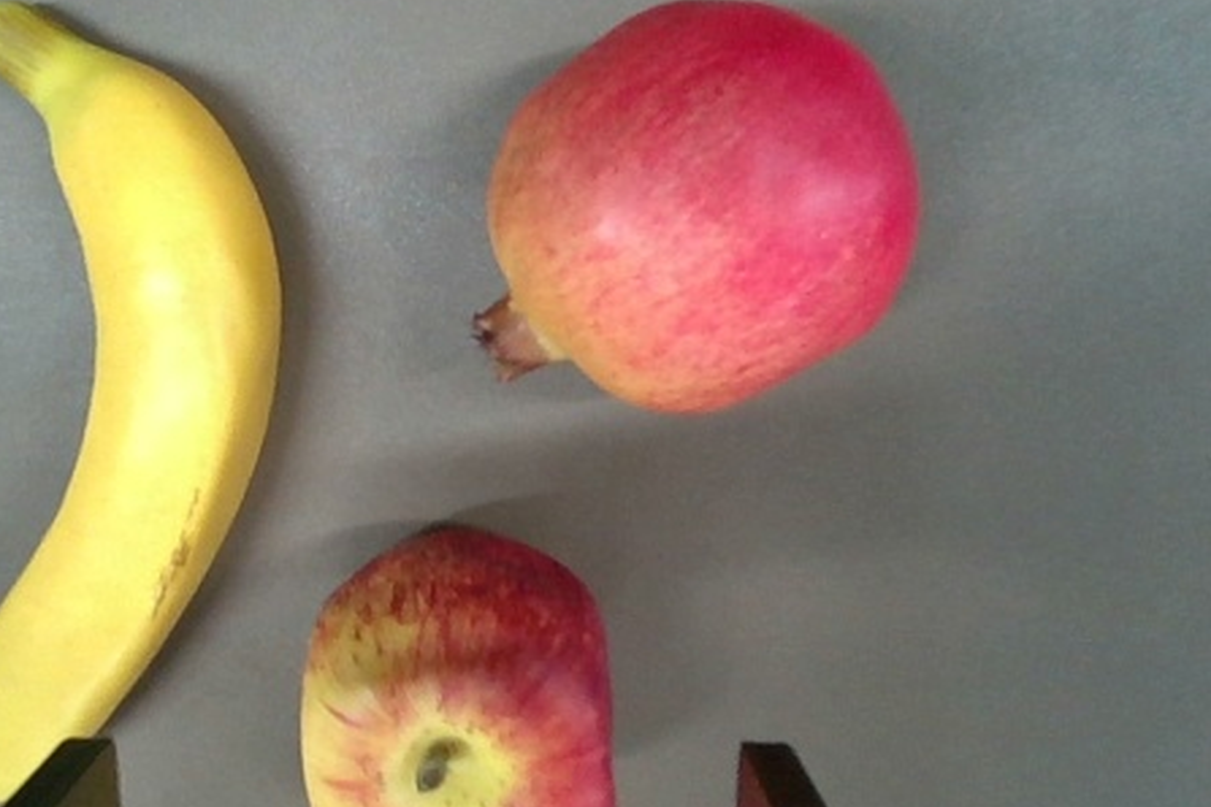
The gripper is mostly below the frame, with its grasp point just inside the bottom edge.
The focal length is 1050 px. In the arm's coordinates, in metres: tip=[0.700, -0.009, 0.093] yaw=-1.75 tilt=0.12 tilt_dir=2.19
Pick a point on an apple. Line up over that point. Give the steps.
Apple: pixel (459, 675)
Going straight down, the gripper lands at: (454, 698)
Offset right in the image ≈ 0.001 m
Offset up in the image ≈ 0.005 m
Image right, in the arm's axes = (cos(yaw), sin(yaw)) = (cos(-1.75), sin(-1.75)) = (-0.178, -0.984)
Image up, in the arm's axes = (-sin(yaw), cos(yaw)) = (0.984, -0.178)
Move = offset right * image right + offset up * image up = 0.001 * (-0.178, -0.984) + 0.005 * (0.984, -0.178) = (0.005, -0.002) m
New position = tip + move = (0.700, -0.009) + (0.005, -0.002) = (0.705, -0.011) m
Length of the move = sqrt(0.005^2 + (-0.002)^2) = 0.005 m
Lined up to begin with (within 0.02 m)? 0.005 < 0.02, so yes
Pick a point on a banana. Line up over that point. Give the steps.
Banana: pixel (163, 199)
Going straight down, the gripper lands at: (454, 698)
Offset right in the image ≈ -0.060 m
Offset up in the image ≈ 0.095 m
Image right, in the arm's axes = (cos(yaw), sin(yaw)) = (cos(-1.75), sin(-1.75)) = (-0.178, -0.984)
Image up, in the arm's axes = (-sin(yaw), cos(yaw)) = (0.984, -0.178)
Move = offset right * image right + offset up * image up = -0.060 * (-0.178, -0.984) + 0.095 * (0.984, -0.178) = (0.104, 0.042) m
New position = tip + move = (0.700, -0.009) + (0.104, 0.042) = (0.804, 0.033) m
Length of the move = sqrt(0.104^2 + 0.042^2) = 0.112 m
Lined up to begin with (within 0.02 m)? 0.112 >= 0.02, so no
